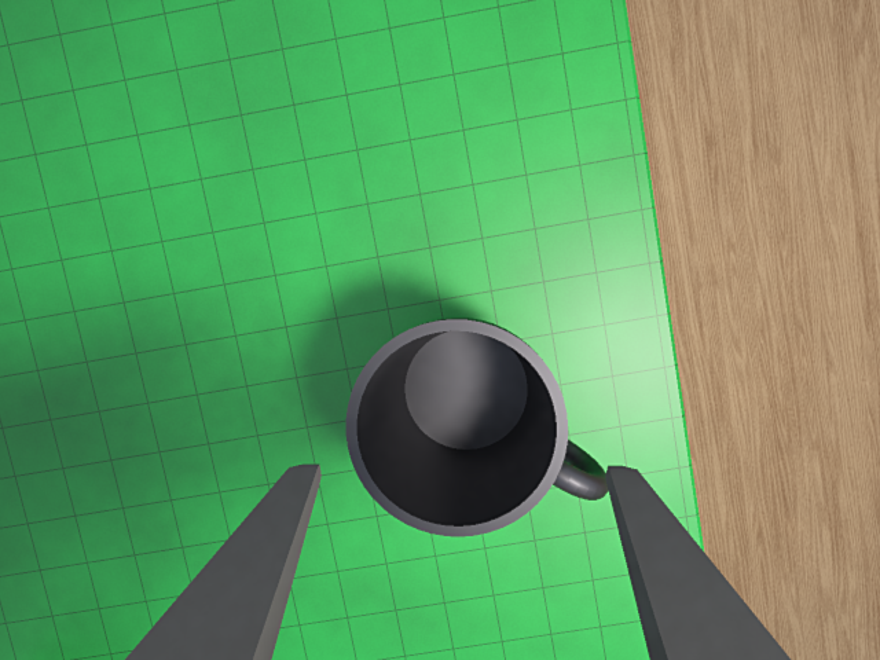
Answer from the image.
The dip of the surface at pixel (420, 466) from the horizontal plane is 84 degrees.
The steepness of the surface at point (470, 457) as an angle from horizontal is 82 degrees.
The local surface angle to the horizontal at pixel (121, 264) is 0 degrees.
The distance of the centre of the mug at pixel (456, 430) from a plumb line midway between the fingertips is 1.4 cm.
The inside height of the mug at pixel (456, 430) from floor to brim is 6.8 cm.
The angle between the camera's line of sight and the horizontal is 82 degrees.
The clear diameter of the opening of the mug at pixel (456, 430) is 7.0 cm.
